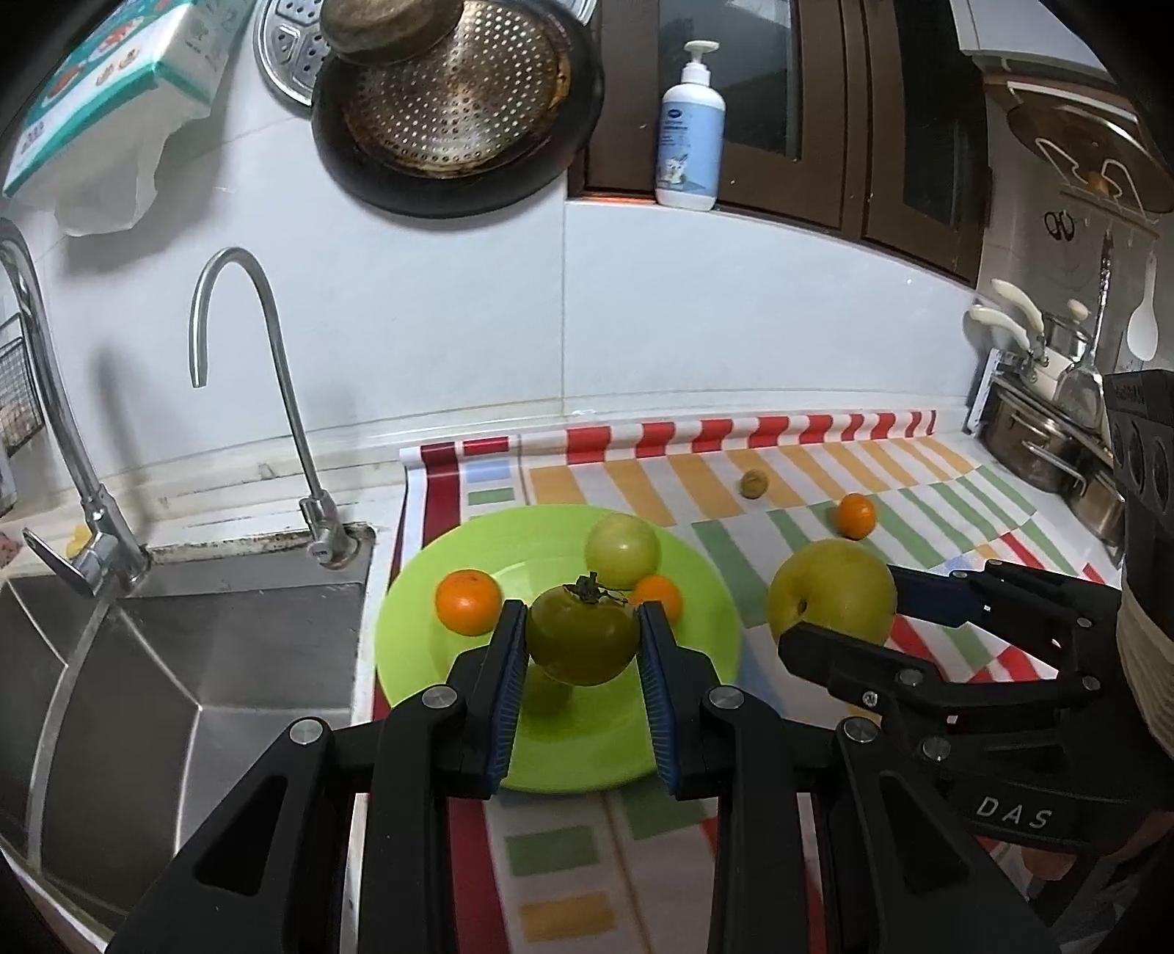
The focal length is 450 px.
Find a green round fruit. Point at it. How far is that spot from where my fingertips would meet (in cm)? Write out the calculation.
Where the fingertips would meet: pixel (581, 616), depth ≈ 13.1 cm
Green round fruit: pixel (622, 551), depth ≈ 27.9 cm
Ahead = object depth - fingertip depth = 27.9 - 13.1 = 14.8 cm
Right of the fingertips ≈ 2.5 cm
Down from the fingertips ≈ -0.2 cm
Straight-line distance = √(ahead² + right² + down²) = √(14.8² + 2.5² + (-0.2)²) = 15.0 cm
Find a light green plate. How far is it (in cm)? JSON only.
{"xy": [557, 756], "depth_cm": 19.4}
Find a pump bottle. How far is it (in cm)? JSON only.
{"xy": [690, 132], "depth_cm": 29.8}
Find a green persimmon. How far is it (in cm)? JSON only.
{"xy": [582, 635], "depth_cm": 10.4}
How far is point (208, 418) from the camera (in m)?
0.330
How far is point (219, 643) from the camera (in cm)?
26.0
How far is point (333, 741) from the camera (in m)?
0.067
